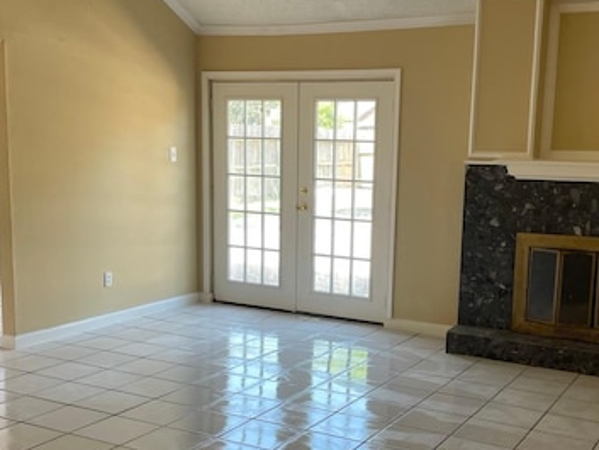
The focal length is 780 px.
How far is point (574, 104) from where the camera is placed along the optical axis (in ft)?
17.9

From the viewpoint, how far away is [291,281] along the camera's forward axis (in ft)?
22.4

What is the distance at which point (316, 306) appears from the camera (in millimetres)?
6740

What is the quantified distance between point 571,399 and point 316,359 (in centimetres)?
174

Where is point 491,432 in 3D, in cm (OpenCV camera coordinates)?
(101, 109, 398)

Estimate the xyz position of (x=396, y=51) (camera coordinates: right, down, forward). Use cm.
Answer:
(76, -133, 613)

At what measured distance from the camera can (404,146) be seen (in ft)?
20.1

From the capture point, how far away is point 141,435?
3879 mm

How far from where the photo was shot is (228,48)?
6.89m

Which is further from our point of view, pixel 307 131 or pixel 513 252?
pixel 307 131

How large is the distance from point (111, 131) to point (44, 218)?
91cm

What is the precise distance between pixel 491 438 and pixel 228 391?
159 centimetres

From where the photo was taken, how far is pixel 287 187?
675 centimetres

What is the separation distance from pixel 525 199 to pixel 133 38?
327cm

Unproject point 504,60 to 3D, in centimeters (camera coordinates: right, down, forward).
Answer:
(142, -113, 542)

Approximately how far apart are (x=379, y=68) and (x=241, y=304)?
8.03 ft

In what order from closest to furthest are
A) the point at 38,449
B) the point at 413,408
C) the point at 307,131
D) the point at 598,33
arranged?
1. the point at 38,449
2. the point at 413,408
3. the point at 598,33
4. the point at 307,131

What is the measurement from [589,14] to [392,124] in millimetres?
1629

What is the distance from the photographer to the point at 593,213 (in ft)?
16.9

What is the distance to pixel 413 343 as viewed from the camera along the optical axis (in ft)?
19.2

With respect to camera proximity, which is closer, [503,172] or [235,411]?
[235,411]

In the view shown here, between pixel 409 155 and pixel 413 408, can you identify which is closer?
pixel 413 408

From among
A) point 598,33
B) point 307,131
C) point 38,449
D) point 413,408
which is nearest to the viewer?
point 38,449
